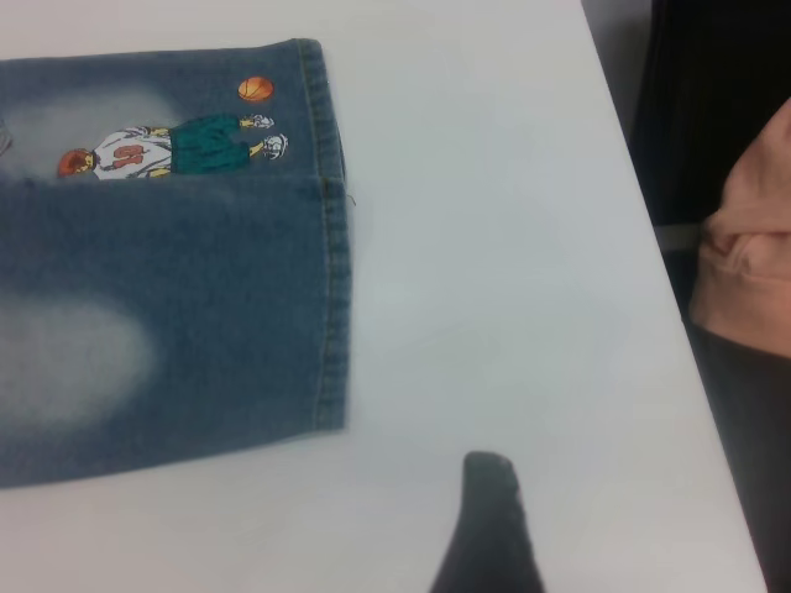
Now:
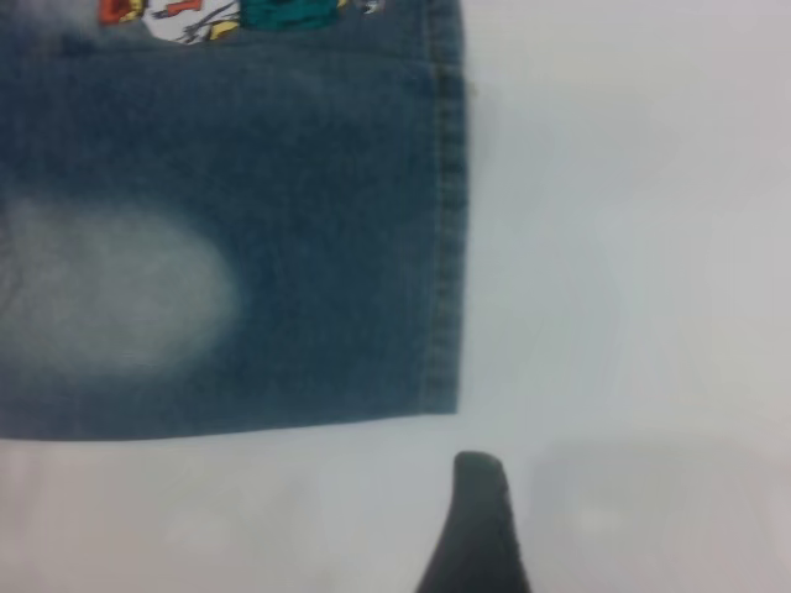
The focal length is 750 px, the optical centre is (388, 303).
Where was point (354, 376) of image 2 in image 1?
[256, 410]
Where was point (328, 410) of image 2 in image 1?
[232, 440]
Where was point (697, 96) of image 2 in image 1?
[521, 194]
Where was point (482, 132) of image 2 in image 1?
[360, 227]
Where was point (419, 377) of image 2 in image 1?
[313, 406]
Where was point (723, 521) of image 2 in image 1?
[585, 500]
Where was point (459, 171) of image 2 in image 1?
[343, 250]
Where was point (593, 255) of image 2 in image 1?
[454, 303]
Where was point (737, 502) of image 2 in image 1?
[594, 482]
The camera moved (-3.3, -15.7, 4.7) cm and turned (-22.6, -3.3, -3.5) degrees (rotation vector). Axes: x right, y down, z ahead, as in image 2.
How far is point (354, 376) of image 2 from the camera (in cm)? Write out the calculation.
In image 1: (256, 410)
Lens distortion: small
Corrected for the turn = (256, 410) rotated by (22.6, 3.3, 3.5) degrees = (301, 103)
Shift in y = 103 − 376 = -273 px
Pixels from centre = 103 − 303 = -200 px
Depth = (focal length × move down − pixels from centre × move ahead) / shift = (750 × (-15.7) − (-200) × 4.7) / (-273) = (-11775 − (-940)) / (-273) = -10835 / (-273) = 39.7 cm
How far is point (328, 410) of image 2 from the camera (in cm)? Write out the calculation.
In image 1: (232, 440)
Lens distortion: small
Corrected for the turn = (232, 440) rotated by (22.6, 3.3, 3.5) degrees = (277, 132)
Shift in y = 132 − 410 = -278 px
Pixels from centre = 132 − 303 = -171 px
Depth = (focal length × move down − pixels from centre × move ahead) / shift = (750 × (-15.7) − (-171) × 4.7) / (-278) = (-11775 − (-803.7)) / (-278) = -10971.3 / (-278) = 39.5 cm
